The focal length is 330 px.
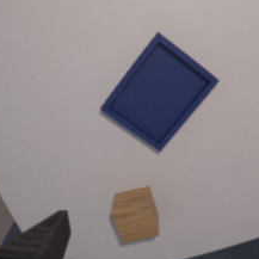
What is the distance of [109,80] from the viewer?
41.2 cm

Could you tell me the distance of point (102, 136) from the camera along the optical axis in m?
0.439

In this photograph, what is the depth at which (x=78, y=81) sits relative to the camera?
1.361ft

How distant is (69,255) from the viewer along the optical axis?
1.697ft

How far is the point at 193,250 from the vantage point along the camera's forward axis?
49.8 cm

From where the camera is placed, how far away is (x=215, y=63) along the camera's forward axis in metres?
0.395

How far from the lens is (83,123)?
0.434 m

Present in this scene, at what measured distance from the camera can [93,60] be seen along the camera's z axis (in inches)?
15.90
